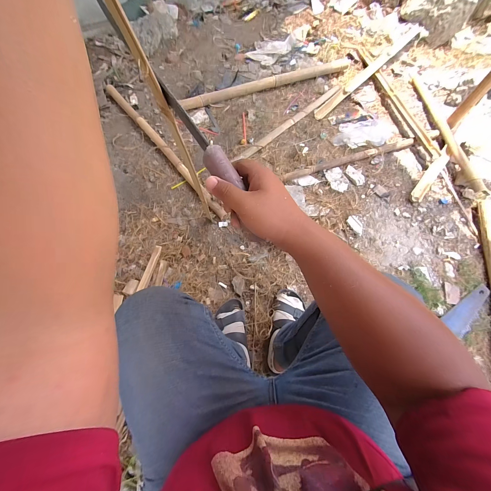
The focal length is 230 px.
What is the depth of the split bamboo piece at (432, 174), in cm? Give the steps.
Edge pixels: (447, 153), (412, 202)
Physical size ≈ 25.2 cm
Apparent size = √((447 - 412)² + (202 - 153)²) = 60 px
Depth = focal length × physical size / apparent size = 230 × 25.2 / 60 = 96.6 cm
